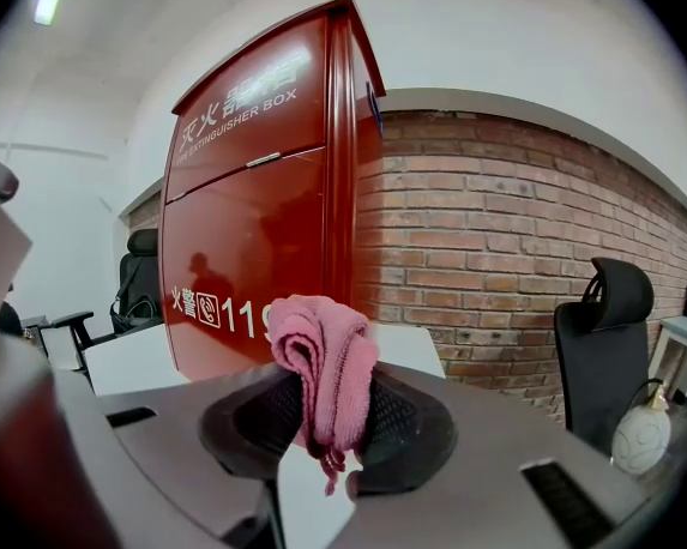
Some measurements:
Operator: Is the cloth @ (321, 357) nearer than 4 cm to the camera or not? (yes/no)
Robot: No
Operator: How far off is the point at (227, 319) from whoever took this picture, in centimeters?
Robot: 16.2 cm
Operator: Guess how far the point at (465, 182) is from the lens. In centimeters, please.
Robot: 45.9 cm
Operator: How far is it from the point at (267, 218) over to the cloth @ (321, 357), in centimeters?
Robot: 11.1 cm
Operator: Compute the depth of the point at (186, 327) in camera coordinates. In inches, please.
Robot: 7.8 in
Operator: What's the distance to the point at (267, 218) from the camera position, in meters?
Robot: 0.134 m
